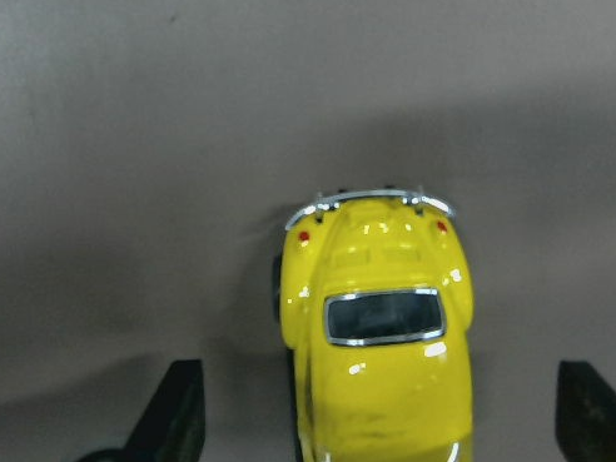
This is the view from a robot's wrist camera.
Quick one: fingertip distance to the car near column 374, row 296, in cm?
4.7 cm
